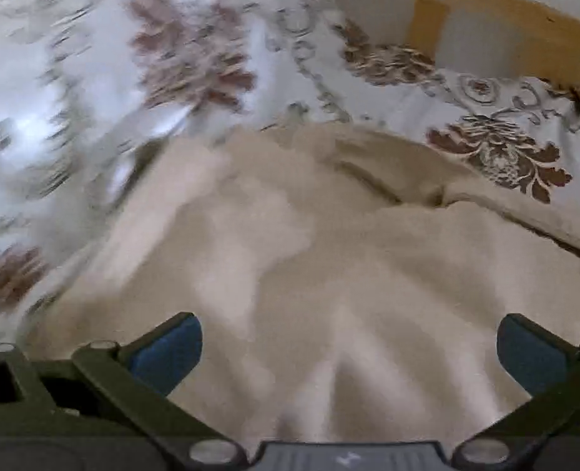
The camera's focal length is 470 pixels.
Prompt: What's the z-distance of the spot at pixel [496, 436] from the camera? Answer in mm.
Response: The camera is 61 mm from the spot at pixel [496, 436].

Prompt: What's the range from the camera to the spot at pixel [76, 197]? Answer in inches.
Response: Its depth is about 9.4 in.

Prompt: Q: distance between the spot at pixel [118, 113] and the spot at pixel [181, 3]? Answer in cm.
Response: Looks like 17.6 cm.

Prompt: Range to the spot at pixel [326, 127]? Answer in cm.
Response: 37.2 cm from the camera.

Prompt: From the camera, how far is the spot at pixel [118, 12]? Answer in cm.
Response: That's 34.2 cm.

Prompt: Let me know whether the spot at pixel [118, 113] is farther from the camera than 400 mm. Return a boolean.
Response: false

